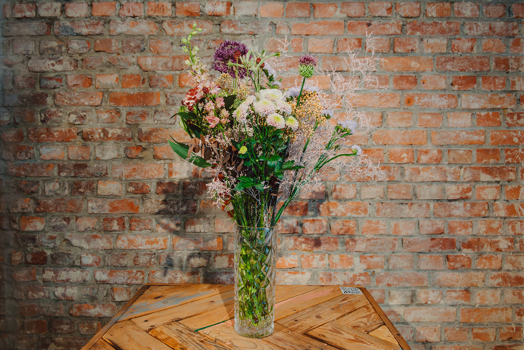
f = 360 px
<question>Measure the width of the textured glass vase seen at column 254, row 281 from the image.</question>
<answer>9.8 centimetres</answer>
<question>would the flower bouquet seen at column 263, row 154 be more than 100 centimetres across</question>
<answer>No</answer>
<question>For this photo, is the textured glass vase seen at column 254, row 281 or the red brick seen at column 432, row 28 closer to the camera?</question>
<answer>The textured glass vase</answer>
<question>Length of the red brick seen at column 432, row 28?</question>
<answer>22.7 centimetres</answer>
